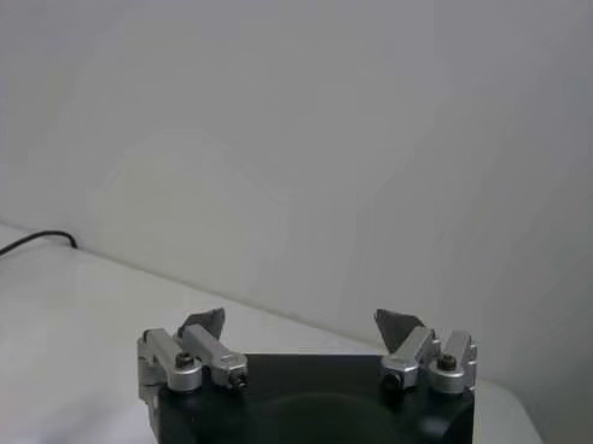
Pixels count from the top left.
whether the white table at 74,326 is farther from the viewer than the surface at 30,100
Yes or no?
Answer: No
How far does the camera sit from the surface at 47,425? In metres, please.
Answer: 0.282 metres
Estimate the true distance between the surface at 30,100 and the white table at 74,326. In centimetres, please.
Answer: 37.8 centimetres
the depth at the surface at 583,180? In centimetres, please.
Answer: 43.5 centimetres
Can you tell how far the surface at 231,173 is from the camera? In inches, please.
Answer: 20.8 inches
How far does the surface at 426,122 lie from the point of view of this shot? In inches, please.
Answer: 18.2 inches
